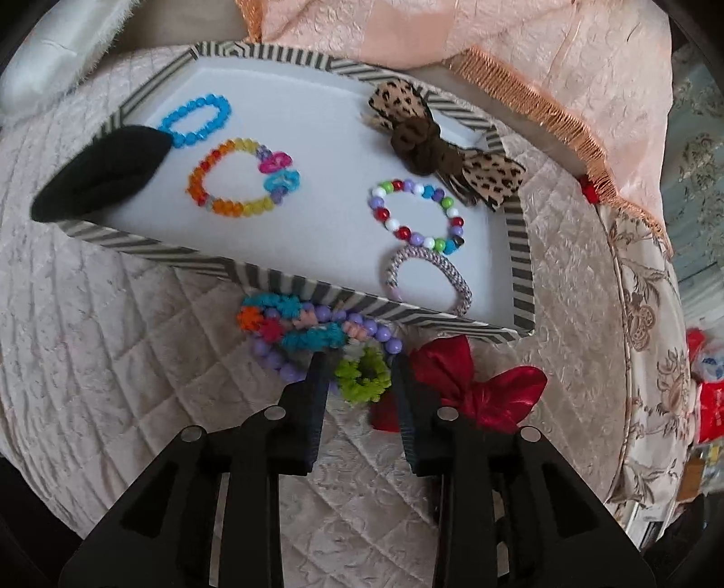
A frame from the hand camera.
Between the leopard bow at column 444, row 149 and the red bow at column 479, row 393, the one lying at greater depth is the leopard bow.
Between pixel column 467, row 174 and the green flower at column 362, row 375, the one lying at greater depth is pixel column 467, row 174.
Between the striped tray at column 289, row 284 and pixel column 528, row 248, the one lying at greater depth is pixel column 528, row 248.
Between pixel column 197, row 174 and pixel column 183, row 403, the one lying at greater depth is pixel column 197, row 174.
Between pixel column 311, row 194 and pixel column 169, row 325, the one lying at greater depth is pixel column 311, row 194.
